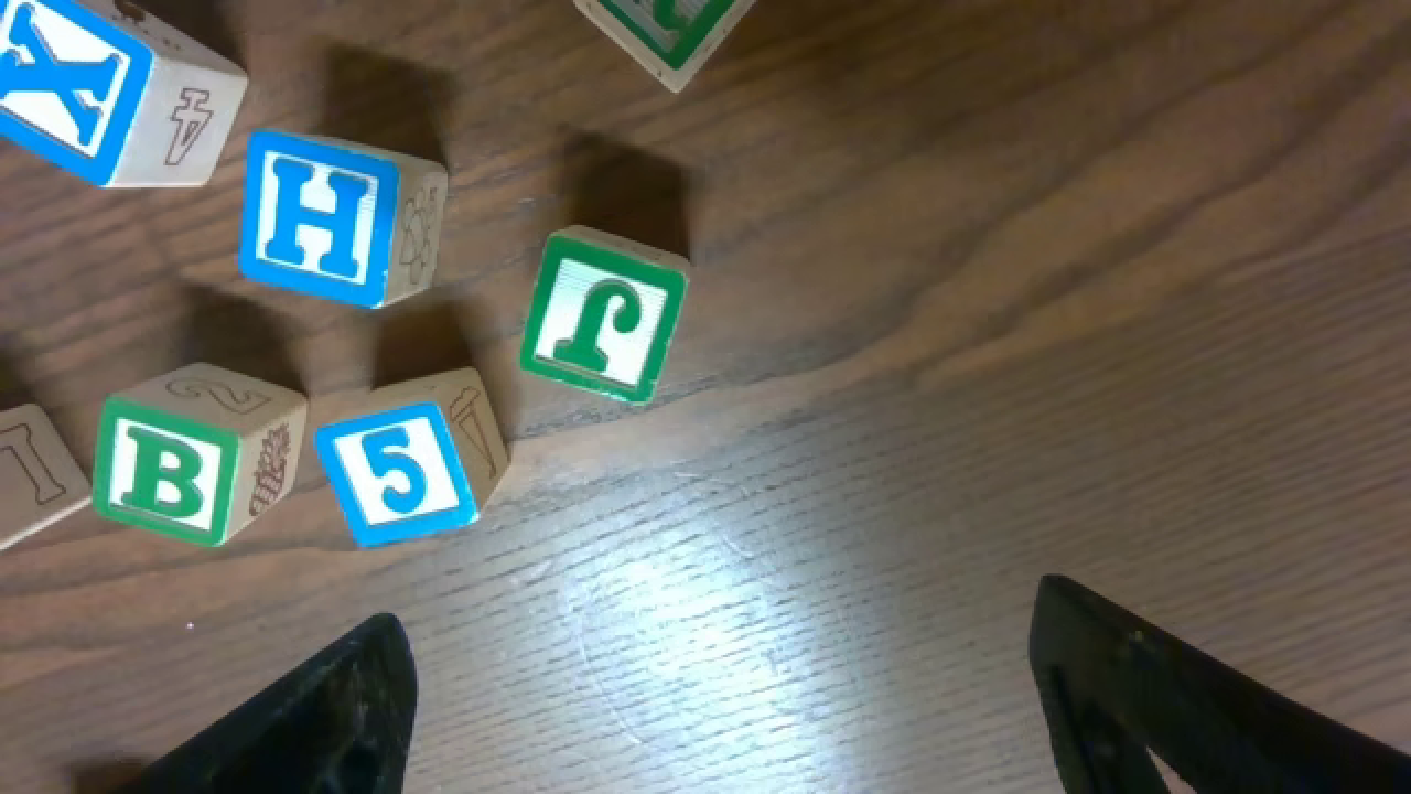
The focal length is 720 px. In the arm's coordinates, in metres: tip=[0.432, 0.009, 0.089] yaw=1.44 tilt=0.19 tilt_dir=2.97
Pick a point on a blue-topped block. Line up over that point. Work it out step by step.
Blue-topped block: at (120, 95)
Going straight down, the gripper lands at: (697, 439)
Error right in the picture ~ -0.111 m
Error up in the picture ~ 0.079 m
Picture right, in the arm's axes = (cos(yaw), sin(yaw)) = (cos(1.44), sin(1.44)) = (0.130, 0.991)
Picture up, in the arm's axes = (-sin(yaw), cos(yaw)) = (-0.991, 0.130)
Move = error right * picture right + error up * picture up = -0.111 * (0.130, 0.991) + 0.079 * (-0.991, 0.130) = (-0.093, -0.100) m
New position = tip + move = (0.432, 0.009) + (-0.093, -0.100) = (0.339, -0.091) m
Length of the move = sqrt((-0.093)**2 + (-0.100)**2) = 0.137 m
Already lined up (within 0.02 m)? 0.137 >= 0.02, so no
